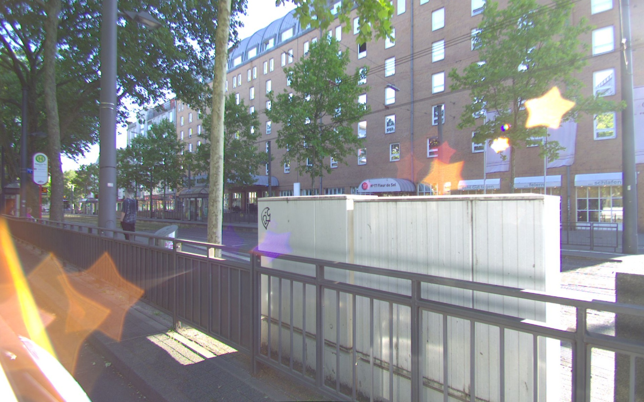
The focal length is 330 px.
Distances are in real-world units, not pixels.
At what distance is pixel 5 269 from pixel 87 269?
4.03 m

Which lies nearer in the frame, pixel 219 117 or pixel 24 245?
pixel 219 117

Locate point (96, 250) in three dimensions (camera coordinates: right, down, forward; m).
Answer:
(-3.78, 0.85, 5.75)

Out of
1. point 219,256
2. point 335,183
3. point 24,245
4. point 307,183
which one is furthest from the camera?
point 307,183

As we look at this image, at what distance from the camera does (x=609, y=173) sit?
21.6 metres

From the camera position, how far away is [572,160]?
752 inches

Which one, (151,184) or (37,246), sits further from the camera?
(151,184)

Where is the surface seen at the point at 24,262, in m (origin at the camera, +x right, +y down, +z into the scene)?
(-7.47, 1.54, 8.53)

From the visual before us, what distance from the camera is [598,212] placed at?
26767 millimetres

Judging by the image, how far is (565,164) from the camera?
63.1ft

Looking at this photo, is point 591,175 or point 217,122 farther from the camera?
point 591,175

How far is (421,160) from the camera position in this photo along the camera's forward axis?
30359 millimetres

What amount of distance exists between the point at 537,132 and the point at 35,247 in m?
16.2

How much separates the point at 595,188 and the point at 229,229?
81.7 feet

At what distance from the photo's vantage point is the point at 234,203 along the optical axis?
51.8m

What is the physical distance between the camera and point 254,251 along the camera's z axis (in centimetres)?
1224

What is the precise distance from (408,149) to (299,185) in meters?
14.9

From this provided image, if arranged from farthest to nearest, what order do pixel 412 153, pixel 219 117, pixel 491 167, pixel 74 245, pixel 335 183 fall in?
pixel 335 183
pixel 412 153
pixel 491 167
pixel 74 245
pixel 219 117

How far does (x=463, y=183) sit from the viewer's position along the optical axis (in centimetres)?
2764

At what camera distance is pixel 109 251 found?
5235 mm

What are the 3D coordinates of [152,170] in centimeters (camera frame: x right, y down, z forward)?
(-1953, -343, 3979)

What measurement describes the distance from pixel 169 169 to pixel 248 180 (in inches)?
559

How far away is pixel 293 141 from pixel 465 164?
51.0 feet
